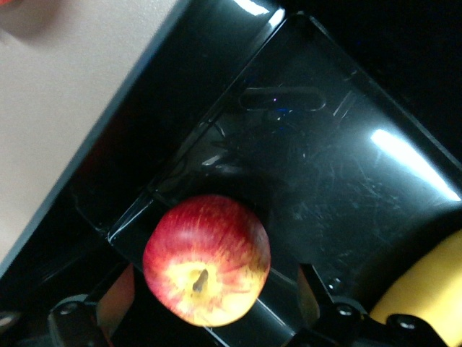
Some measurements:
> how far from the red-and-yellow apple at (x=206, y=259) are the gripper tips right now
3.3cm
